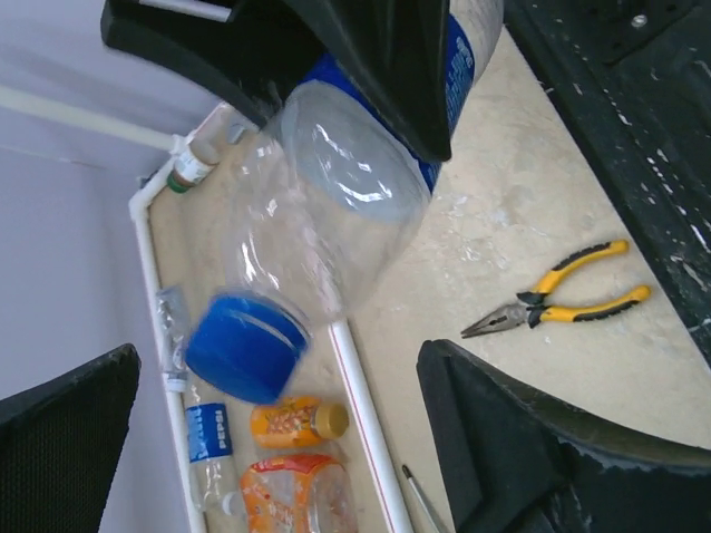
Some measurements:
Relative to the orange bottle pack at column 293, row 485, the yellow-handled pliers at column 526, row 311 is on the right in the image.
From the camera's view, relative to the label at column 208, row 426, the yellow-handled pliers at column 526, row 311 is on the right.
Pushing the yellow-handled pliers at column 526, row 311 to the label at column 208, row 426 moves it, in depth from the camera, farther
